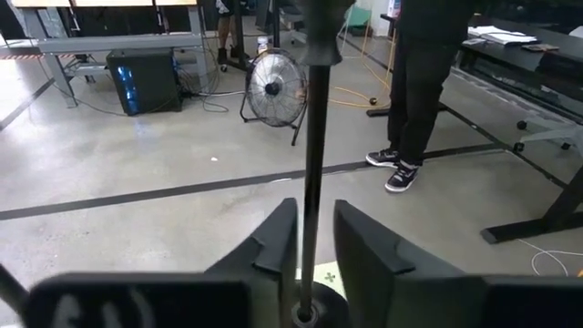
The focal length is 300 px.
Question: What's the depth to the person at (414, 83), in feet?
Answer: 4.5

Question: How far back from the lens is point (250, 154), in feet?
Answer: 6.7

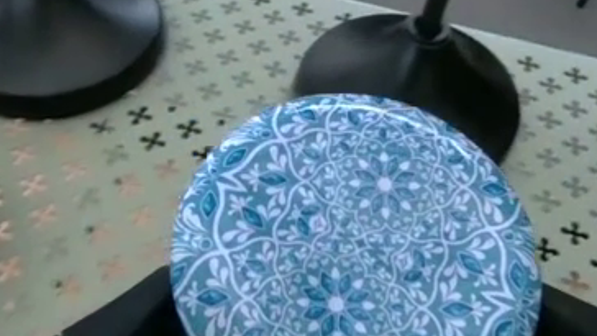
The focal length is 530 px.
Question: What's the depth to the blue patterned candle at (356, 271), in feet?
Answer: 0.3

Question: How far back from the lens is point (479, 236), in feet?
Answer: 0.3

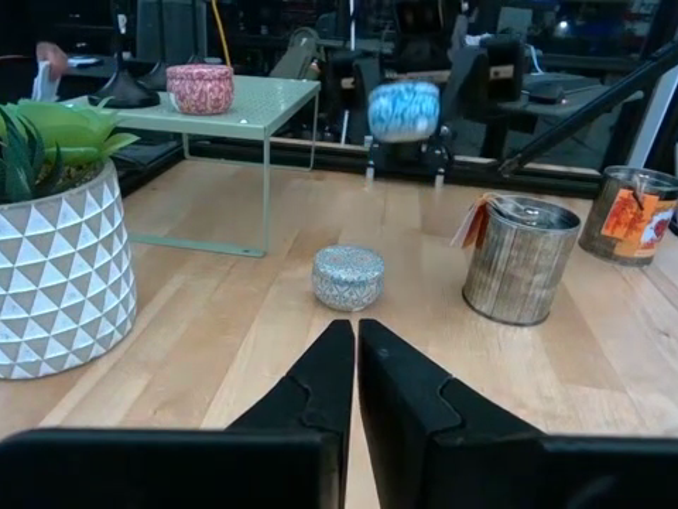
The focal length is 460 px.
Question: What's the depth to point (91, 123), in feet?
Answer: 0.9

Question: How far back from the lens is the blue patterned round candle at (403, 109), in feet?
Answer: 1.2

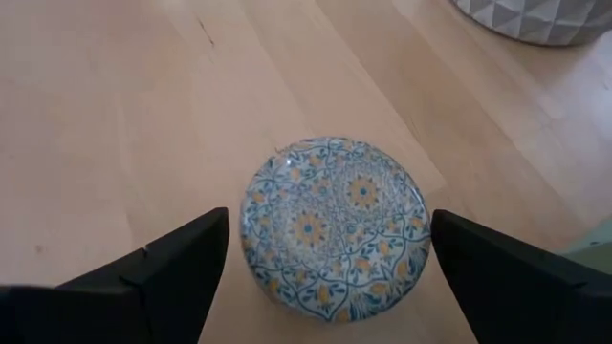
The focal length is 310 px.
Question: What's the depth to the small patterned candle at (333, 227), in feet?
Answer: 0.3

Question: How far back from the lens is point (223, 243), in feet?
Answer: 0.3

